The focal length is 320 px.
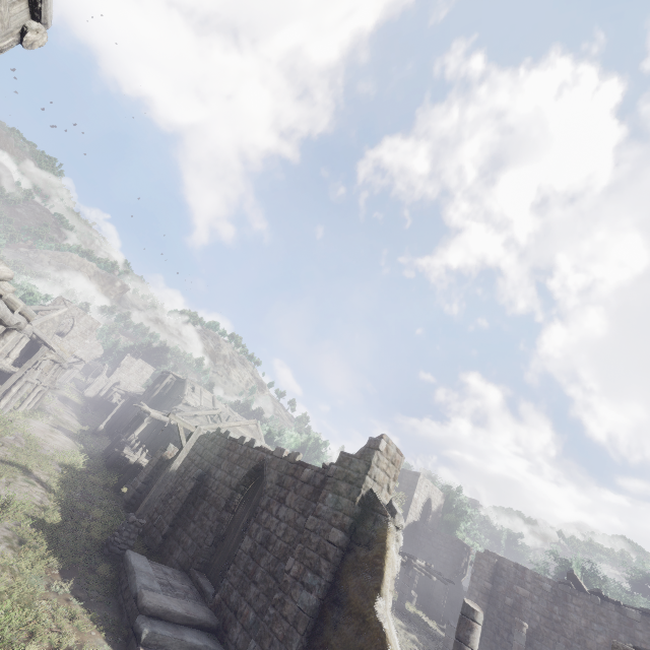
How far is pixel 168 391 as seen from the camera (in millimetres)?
48062

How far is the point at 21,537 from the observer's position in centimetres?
872

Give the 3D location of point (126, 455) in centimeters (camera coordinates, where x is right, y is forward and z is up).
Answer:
(-1270, 2078, -834)

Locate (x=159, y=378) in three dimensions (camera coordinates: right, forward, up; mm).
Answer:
(-24169, 47594, -7808)

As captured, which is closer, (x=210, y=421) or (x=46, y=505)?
(x=46, y=505)

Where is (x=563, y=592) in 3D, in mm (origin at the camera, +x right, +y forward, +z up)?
(13935, 19016, -15658)

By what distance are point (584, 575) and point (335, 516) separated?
3586 cm

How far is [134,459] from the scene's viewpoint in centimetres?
2102

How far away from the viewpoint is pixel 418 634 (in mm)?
19609

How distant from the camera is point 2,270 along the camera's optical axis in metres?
8.95

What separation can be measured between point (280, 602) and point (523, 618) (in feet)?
66.5

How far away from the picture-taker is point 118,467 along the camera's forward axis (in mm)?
26422

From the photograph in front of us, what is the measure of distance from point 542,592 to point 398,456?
62.7ft

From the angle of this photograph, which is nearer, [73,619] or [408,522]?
[73,619]

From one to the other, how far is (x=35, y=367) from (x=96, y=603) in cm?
2166

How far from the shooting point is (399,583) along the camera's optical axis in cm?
3084

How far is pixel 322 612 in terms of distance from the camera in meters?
7.38

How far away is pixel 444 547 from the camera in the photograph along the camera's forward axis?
30391 millimetres

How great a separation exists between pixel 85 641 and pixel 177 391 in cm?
4047

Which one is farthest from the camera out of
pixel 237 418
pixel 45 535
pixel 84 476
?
pixel 237 418

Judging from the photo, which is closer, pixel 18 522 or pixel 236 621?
pixel 236 621

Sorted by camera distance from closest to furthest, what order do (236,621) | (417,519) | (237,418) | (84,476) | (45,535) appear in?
(236,621)
(45,535)
(84,476)
(417,519)
(237,418)

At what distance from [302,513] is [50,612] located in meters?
5.99
